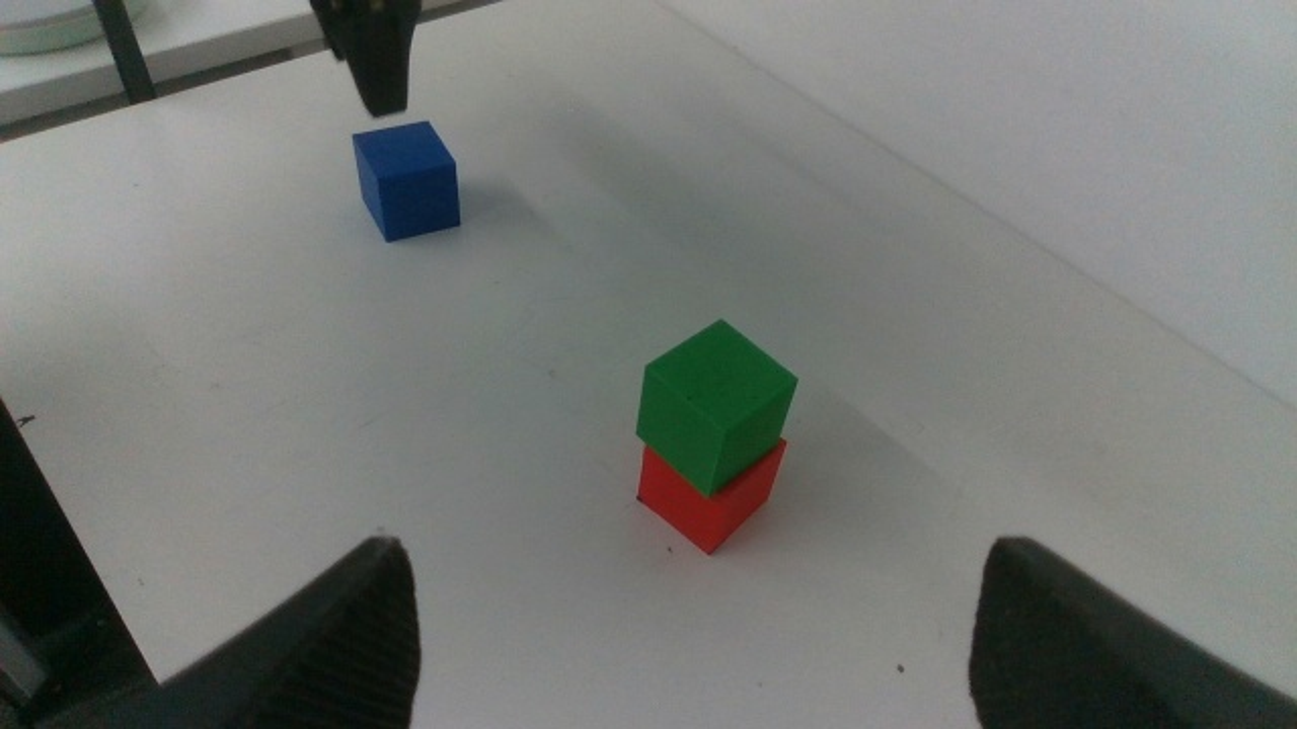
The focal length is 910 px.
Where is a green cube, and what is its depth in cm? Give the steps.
Location: (718, 387)
Edge pixels: (663, 459), (758, 351)
Apparent size = sqrt((758 - 663)^2 + (459 - 351)^2) = 144 px
Actual size ≈ 6.7 cm
Distance = focal length * actual size / apparent size = 910 * 6.7 / 144 = 42.3 cm
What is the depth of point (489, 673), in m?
0.41
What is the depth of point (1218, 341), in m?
0.58
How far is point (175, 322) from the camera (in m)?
0.52
